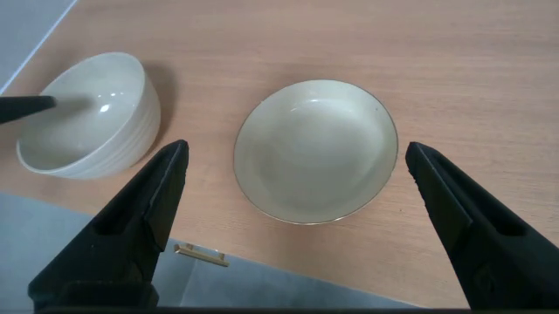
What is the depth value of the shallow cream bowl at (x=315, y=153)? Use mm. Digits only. 282
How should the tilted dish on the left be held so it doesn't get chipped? Gently, by its rim
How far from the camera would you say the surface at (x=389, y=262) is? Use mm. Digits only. 216
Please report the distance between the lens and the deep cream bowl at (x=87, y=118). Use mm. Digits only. 343
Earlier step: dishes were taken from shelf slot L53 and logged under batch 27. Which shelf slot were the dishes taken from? The dishes were taken from shelf slot L53.
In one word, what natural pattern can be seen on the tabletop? Grain
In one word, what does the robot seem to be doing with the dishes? Stacking
